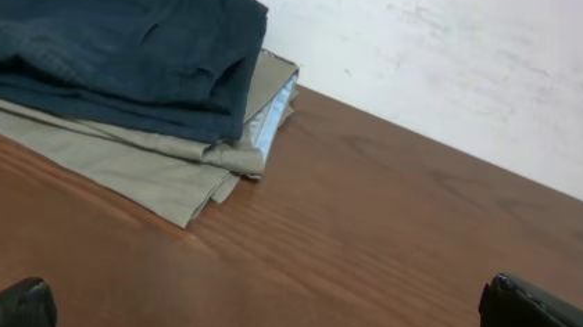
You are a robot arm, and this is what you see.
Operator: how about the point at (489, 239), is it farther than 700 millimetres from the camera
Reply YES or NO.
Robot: NO.
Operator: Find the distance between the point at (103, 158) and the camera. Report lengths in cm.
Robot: 35.4 centimetres.
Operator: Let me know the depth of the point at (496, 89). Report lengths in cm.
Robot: 58.2 centimetres.
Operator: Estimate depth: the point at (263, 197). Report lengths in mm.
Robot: 397 millimetres.
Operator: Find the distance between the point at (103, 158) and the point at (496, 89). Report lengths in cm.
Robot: 47.9 centimetres.
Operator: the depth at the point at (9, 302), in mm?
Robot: 78 millimetres.
